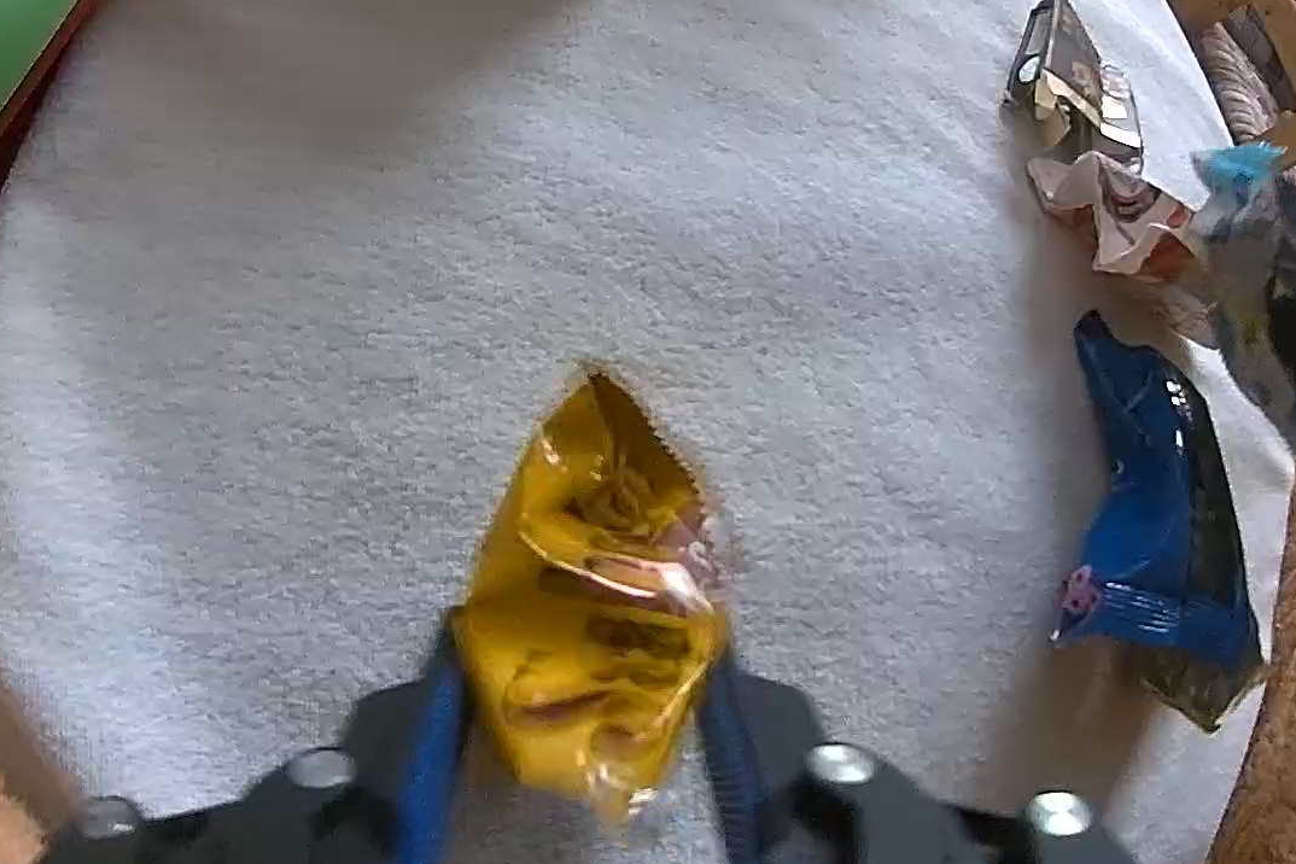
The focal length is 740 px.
If this photo were flipped top-to-bottom, on which side of centre would the white towel at <372, 153> be: right or left? Format: JSON
Answer: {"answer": "left"}
Is the right half of the image free of the part of the blue snack bag at <1156, 584>? Format: JSON
Answer: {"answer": "no"}
